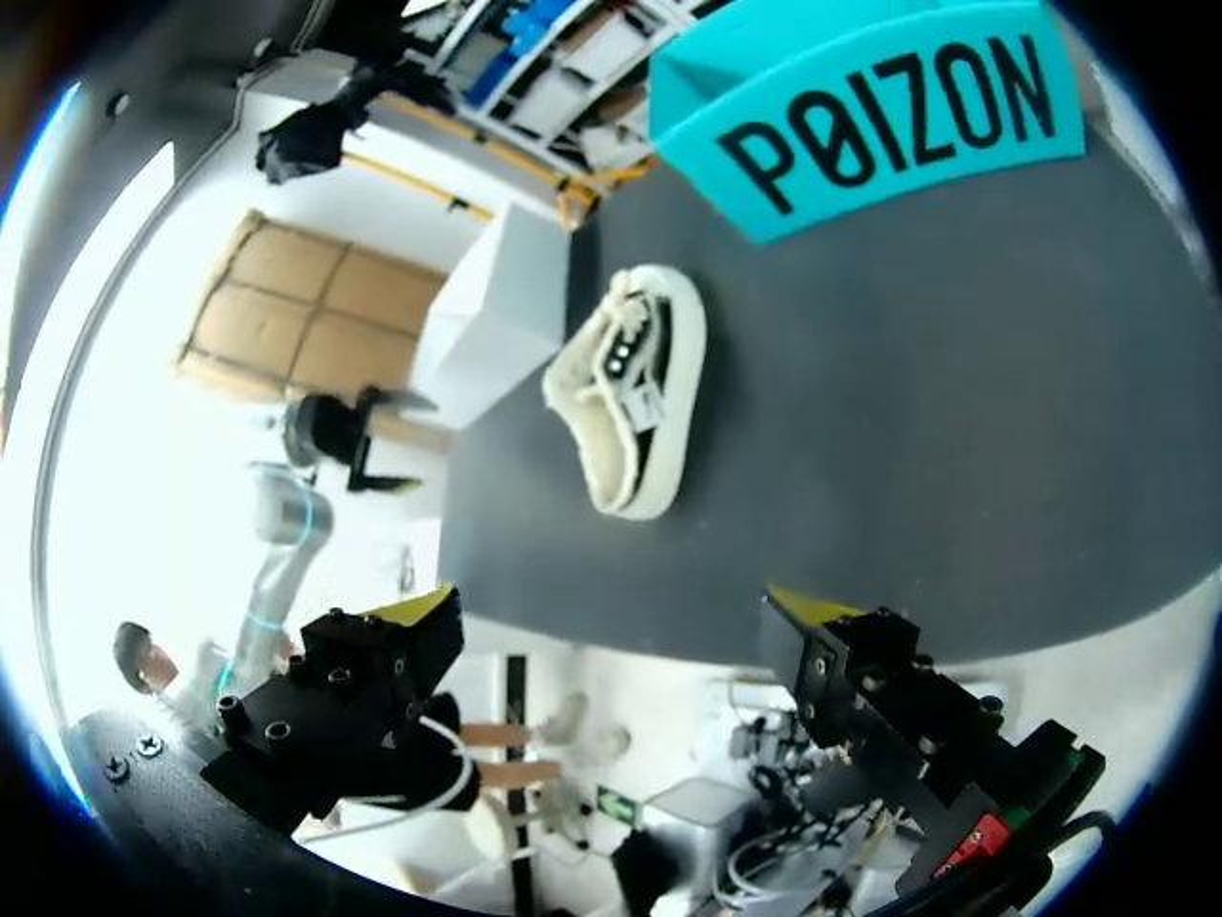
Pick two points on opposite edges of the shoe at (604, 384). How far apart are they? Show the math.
True size ≈ 14.2 cm
Edges: (544, 373), (694, 401)
Size in pixels = √((694 − 544)² + (401 − 373)²) = 153 px
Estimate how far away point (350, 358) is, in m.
1.308
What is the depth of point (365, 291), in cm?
138.6
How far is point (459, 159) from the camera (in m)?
1.642
